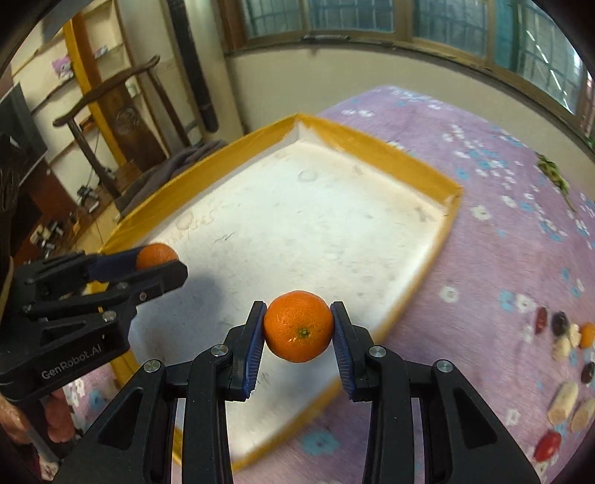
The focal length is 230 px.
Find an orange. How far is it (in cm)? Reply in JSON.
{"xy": [298, 325], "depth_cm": 9.7}
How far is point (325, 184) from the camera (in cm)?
23.9
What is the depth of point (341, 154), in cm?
26.4
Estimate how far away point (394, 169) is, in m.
0.22
